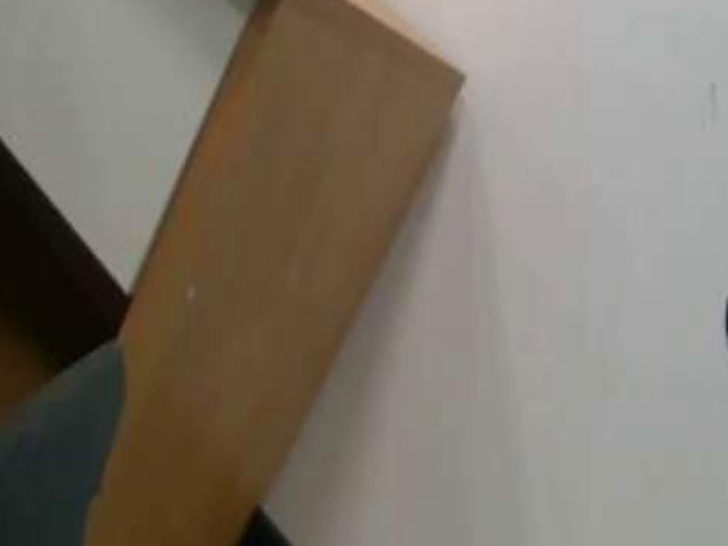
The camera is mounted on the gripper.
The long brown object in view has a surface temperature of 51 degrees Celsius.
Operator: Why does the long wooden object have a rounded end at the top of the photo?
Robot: The end of the long wooden object near the top is not rounded; it has a straight edge with an angular corner.
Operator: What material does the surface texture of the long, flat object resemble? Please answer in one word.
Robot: Wood
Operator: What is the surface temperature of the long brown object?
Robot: The surface temperature of the long brown object is 51 degrees Celsius.
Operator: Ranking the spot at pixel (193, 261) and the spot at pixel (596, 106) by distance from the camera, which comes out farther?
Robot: Looks like the spot at pixel (596, 106).
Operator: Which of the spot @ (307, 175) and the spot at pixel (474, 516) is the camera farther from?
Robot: The spot at pixel (474, 516) is more distant.
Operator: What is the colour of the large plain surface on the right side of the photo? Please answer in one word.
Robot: White
